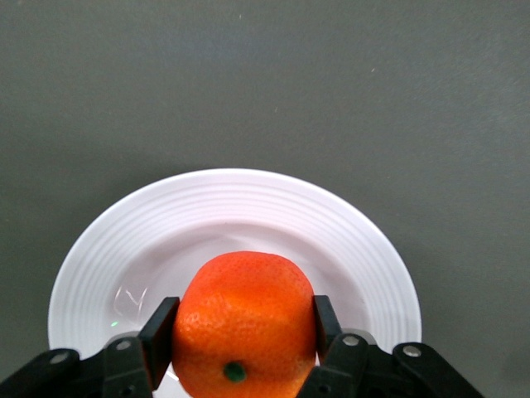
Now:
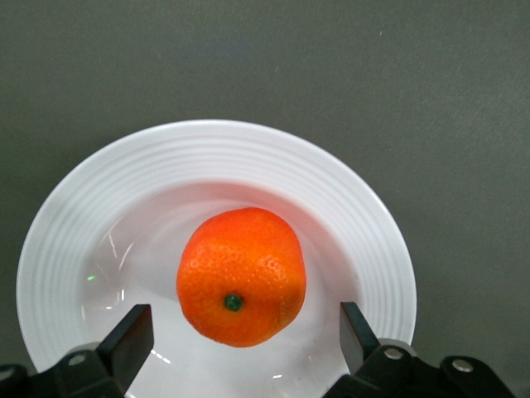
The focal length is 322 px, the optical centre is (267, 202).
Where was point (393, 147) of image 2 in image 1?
[392, 174]
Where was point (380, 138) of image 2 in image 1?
[378, 167]
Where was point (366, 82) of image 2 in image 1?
[362, 116]
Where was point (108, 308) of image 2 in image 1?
hidden
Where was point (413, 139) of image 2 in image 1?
[410, 166]
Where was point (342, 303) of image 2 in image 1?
on the gripper
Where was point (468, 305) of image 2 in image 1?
[472, 317]
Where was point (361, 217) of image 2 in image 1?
[365, 247]
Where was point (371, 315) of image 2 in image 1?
[379, 336]
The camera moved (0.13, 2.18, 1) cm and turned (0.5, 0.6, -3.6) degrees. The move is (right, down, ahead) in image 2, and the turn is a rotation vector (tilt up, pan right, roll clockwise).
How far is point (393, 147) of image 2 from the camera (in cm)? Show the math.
Same point in image 1: (392, 174)
Lens distortion: small
With the camera's turn undone = (392, 174) rotated by (-0.5, -0.6, 3.6) degrees = (389, 185)
Disparity in y = 185 - 147 = 38 px
Pixels from centre = 185 - 202 = -17 px
Depth = (focal length × move down - pixels from centre × move ahead) / disparity = (322 × 2.18 - (-17) × 1) / 38 = (701.96 - (-17)) / 38 = 718.96 / 38 = 18.9 cm
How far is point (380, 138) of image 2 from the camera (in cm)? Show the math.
Same point in image 1: (378, 167)
Lens distortion: small
With the camera's turn undone = (378, 167) rotated by (-0.5, -0.6, 3.6) degrees = (376, 177)
Disparity in y = 177 - 138 = 39 px
Pixels from centre = 177 - 202 = -25 px
Depth = (focal length × move down - pixels from centre × move ahead) / disparity = (322 × 2.18 - (-25) × 1) / 39 = (701.96 - (-25)) / 39 = 726.96 / 39 = 18.6 cm
